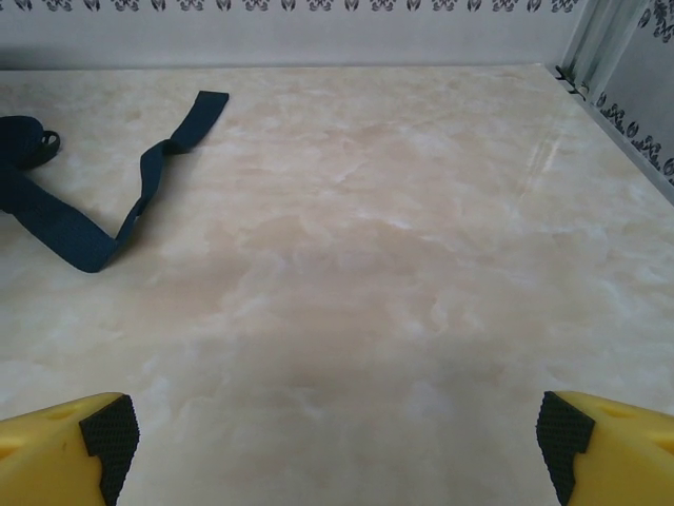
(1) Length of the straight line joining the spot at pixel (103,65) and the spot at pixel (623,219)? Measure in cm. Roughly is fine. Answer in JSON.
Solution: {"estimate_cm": 47}
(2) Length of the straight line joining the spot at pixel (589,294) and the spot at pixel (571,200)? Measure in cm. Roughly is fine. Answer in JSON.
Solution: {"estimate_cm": 8}
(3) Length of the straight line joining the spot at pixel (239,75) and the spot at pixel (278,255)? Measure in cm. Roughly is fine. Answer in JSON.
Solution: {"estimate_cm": 22}
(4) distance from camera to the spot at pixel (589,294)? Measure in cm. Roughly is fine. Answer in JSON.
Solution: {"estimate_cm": 22}
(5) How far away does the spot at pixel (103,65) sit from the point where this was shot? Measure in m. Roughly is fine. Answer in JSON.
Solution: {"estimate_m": 0.41}
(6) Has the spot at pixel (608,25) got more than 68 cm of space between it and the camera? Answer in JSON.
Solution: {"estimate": false}
